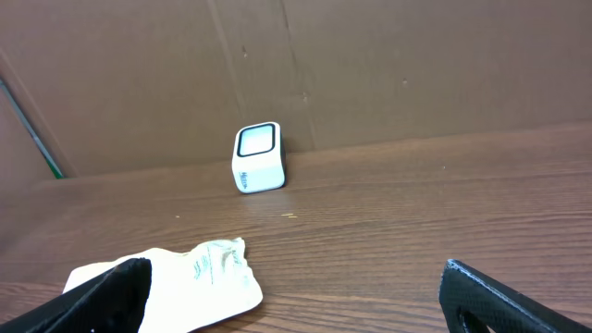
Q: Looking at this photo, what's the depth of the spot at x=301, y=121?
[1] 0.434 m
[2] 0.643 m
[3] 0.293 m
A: [2] 0.643 m
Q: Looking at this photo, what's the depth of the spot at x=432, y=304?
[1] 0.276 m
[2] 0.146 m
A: [1] 0.276 m
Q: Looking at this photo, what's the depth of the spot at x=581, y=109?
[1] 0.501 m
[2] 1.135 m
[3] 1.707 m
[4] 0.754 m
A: [1] 0.501 m
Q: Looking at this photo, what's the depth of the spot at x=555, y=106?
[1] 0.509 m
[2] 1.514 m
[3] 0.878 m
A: [1] 0.509 m
